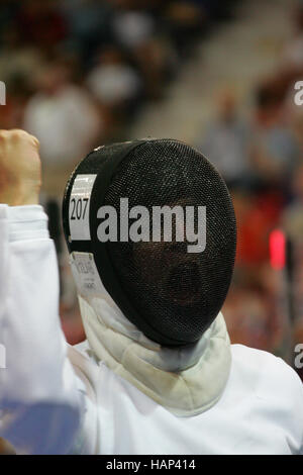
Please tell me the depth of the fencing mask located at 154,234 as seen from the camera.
152.4 centimeters
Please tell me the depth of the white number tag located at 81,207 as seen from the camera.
152.4 centimeters
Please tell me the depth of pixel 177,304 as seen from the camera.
153.4 centimeters
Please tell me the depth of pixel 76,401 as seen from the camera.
140.4 centimeters
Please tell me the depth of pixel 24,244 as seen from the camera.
138.5 centimeters
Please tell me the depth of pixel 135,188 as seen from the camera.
152.1 centimeters
